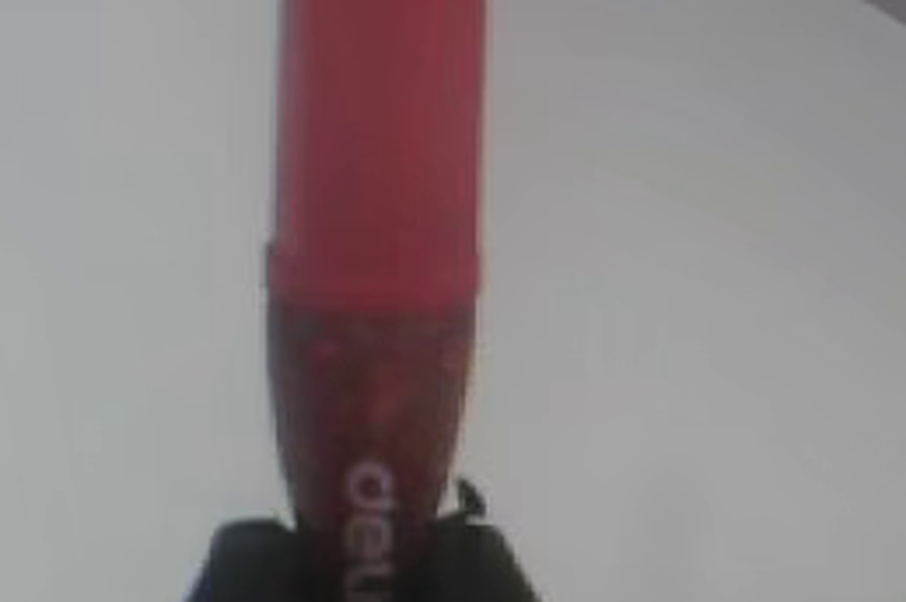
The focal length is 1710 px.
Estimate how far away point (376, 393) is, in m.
0.103
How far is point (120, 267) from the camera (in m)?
0.531
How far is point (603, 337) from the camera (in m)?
0.537
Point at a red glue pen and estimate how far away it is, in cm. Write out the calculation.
Location: (376, 239)
Edges: (279, 432), (453, 438)
Apparent size = √((453 - 279)² + (438 - 432)²) = 174 px
Actual size ≈ 1.1 cm
Depth = focal length · actual size / apparent size = 1710 · 1.1 / 174 = 10.8 cm
